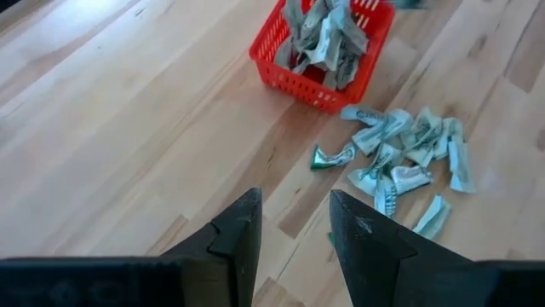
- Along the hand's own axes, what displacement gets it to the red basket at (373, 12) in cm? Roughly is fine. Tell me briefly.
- Roughly 10 cm right, 10 cm up and 26 cm forward.
